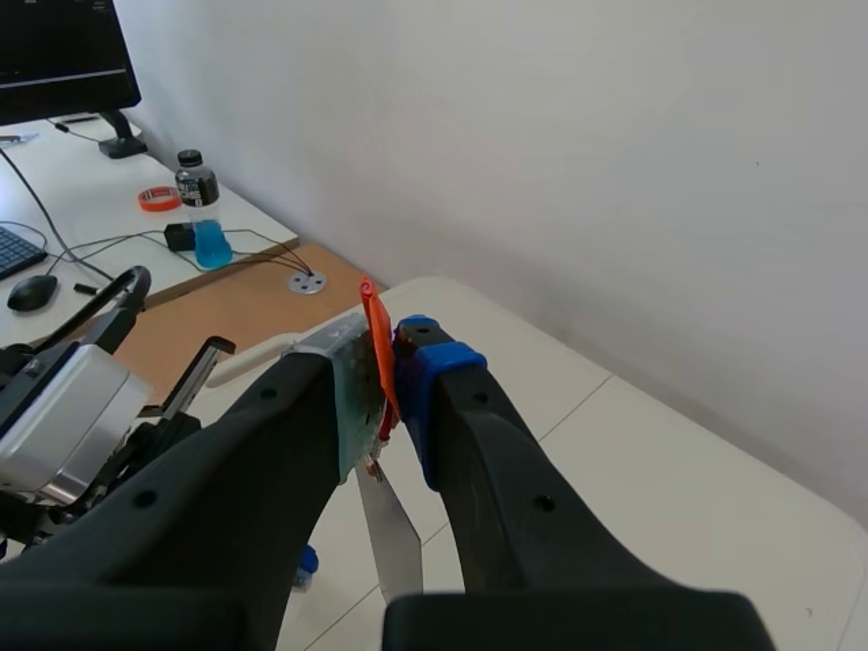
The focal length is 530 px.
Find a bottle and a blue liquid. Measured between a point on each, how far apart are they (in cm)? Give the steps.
Bottle: at (197, 179), depth ≈ 93.4 cm
Blue liquid: at (212, 247), depth ≈ 104.1 cm
Offset across the image ≈ 10.7 cm
Depth offset = 104.1 − 93.4 = 10.7 cm
Distance = √(offset across the image² + depth offset²) = √(10.7² + 10.7²) = 15.1 cm
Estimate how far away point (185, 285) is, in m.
1.006
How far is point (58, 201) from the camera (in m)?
1.212
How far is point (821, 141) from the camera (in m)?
0.461
